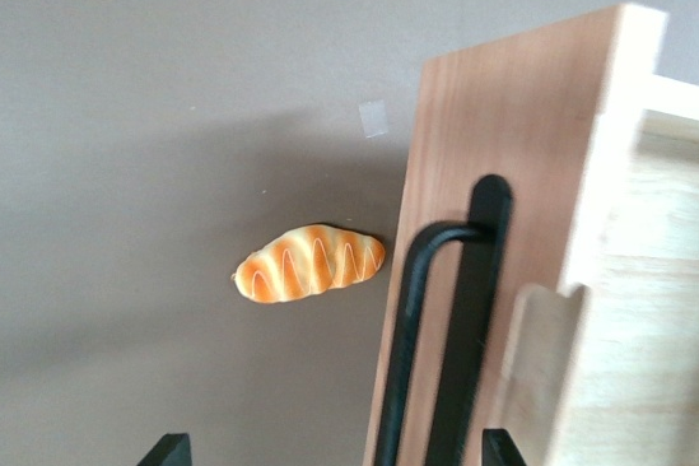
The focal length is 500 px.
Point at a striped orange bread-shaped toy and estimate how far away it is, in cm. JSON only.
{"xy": [310, 265], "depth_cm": 41.9}
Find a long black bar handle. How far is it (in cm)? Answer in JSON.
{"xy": [405, 367], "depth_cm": 21.0}
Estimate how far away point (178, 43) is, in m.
0.383
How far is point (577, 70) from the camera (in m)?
0.163
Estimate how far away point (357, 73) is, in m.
0.432
